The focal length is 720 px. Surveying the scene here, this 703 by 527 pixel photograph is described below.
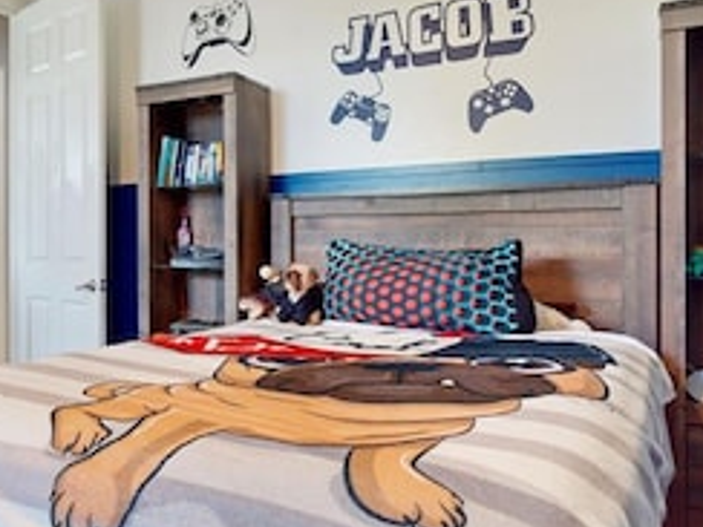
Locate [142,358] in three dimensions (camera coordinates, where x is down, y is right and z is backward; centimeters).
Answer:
(23, -51, -168)

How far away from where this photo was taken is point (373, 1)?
2.97m

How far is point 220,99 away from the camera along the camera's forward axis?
10.3 ft

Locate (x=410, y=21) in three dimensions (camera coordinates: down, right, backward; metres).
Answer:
(-0.95, 0.20, -2.90)

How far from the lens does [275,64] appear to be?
10.3 feet

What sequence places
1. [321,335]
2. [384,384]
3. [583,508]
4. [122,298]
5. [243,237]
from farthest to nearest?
[122,298] → [243,237] → [321,335] → [384,384] → [583,508]

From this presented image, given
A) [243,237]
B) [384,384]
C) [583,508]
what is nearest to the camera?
[583,508]

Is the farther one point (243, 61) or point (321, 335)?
point (243, 61)

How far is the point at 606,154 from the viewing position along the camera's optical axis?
2650 millimetres

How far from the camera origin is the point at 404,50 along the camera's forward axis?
9.55ft

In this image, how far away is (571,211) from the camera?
256 cm

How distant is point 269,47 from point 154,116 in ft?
1.95

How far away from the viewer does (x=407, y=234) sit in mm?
2782

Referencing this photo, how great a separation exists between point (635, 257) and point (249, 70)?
5.69 feet

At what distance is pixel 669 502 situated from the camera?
2.31 meters

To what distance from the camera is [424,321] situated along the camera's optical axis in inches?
92.4

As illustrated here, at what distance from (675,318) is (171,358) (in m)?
1.50

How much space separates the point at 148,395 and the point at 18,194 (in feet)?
8.61

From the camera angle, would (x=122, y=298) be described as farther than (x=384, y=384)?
Yes

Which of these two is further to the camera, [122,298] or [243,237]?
[122,298]

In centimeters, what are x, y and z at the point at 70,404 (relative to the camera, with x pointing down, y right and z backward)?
(25, -49, -119)

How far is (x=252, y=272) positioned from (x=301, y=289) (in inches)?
13.8

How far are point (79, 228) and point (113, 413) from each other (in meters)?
2.28
